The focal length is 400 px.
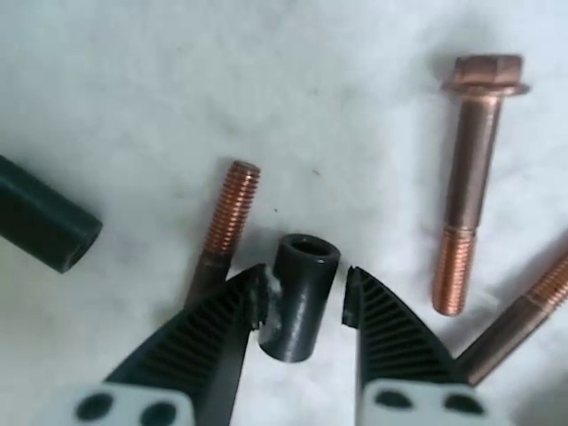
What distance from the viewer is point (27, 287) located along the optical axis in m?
0.125

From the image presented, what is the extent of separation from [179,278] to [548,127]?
0.377ft

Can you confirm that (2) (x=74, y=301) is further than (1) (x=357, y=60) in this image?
Yes

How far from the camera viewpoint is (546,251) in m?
0.122

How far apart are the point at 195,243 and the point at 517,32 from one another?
10.5 cm

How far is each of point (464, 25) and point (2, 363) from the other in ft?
0.574

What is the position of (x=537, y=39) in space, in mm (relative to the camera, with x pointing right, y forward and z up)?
(64, 104, 45)

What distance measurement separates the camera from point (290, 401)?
5.45 inches

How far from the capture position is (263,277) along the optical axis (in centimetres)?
11.5

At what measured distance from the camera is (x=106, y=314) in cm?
12.8

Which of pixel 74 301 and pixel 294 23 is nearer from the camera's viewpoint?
pixel 294 23

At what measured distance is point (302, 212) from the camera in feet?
0.387

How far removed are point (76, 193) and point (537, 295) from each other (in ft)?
0.449

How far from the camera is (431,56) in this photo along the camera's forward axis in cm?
10.5

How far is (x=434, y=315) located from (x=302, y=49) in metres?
0.090

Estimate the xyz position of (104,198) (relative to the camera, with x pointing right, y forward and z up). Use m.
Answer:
(-0.054, 0.116, 0.004)

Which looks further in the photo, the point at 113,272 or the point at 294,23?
the point at 113,272

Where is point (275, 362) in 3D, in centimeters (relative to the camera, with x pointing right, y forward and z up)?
(-0.5, 13.4, -5.0)

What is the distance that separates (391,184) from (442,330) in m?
0.053

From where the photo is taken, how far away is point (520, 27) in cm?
10.3

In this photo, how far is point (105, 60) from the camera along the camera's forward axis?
0.346ft
